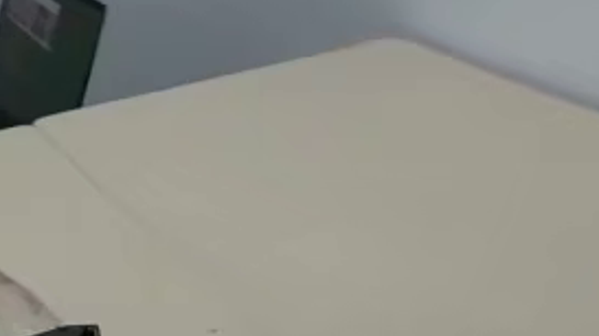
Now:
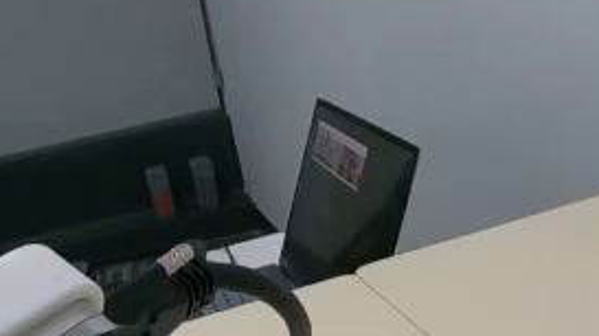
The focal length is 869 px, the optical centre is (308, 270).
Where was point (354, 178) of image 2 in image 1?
[46, 37]
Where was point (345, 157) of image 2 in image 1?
[39, 14]
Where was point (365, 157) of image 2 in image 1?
[57, 14]
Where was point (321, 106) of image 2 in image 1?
out of view
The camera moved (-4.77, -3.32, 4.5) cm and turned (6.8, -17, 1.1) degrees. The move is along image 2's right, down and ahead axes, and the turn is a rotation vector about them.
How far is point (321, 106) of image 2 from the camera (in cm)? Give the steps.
Match in image 1: out of view, so can't triangulate
Estimated depth ≈ 96.8 cm
